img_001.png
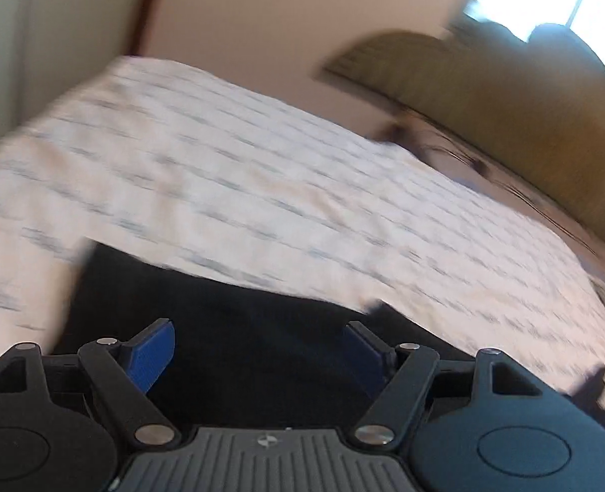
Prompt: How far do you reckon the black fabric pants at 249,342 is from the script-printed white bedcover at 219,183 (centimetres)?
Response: 21.3

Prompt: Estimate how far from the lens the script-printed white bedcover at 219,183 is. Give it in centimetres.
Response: 42.8

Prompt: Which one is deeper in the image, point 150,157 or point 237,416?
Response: point 150,157

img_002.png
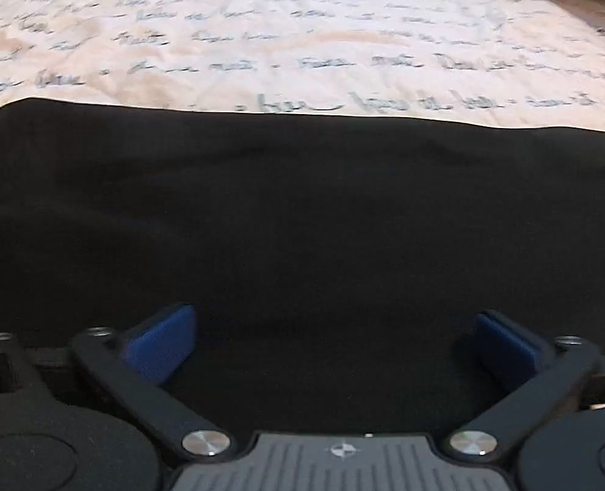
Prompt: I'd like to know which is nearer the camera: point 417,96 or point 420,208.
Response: point 420,208

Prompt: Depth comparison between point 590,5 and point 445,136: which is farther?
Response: point 590,5

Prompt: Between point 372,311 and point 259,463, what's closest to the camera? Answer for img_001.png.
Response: point 259,463

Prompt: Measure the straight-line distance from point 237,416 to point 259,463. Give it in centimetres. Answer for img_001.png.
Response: 20.9

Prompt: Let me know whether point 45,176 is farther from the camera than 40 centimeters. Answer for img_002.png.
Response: no

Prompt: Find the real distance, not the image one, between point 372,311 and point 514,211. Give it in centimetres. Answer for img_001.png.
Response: 79.4

